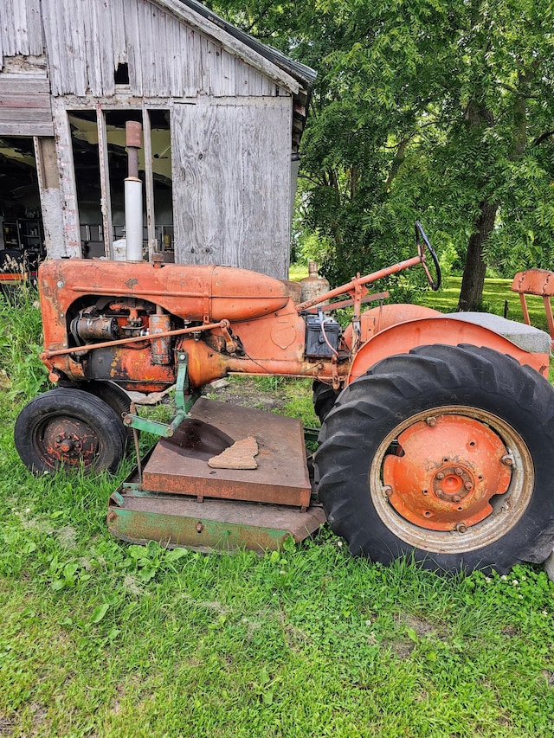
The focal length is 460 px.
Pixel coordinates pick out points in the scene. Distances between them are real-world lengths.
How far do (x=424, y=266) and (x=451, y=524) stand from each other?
1483 mm

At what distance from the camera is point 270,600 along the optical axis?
217 centimetres

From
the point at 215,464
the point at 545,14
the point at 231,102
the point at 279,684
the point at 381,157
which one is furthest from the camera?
the point at 381,157

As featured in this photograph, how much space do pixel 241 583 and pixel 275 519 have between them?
1.17 feet

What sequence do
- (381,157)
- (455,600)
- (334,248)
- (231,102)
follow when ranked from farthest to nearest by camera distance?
(334,248)
(381,157)
(231,102)
(455,600)

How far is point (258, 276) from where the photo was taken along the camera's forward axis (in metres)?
2.84

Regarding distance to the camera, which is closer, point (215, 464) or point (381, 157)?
point (215, 464)

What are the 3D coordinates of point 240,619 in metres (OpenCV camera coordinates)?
(-0.16, 1.11, 2.07)

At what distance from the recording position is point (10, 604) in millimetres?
2078

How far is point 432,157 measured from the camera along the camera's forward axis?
812cm

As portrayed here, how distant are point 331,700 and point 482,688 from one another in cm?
60

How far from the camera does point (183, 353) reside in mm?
2873

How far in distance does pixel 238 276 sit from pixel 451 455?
154 centimetres

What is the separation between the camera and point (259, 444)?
2953mm

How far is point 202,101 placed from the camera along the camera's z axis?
16.1 ft

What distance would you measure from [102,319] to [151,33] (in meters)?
3.77

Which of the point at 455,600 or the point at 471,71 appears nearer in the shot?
the point at 455,600

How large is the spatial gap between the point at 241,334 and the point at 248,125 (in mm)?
3115

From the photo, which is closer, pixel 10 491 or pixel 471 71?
pixel 10 491

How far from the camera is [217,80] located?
15.9 ft

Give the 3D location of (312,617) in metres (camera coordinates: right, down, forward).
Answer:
(0.16, 1.11, 2.08)

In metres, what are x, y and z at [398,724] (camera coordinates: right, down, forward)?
(0.43, 1.27, 1.66)

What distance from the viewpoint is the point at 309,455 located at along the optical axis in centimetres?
317
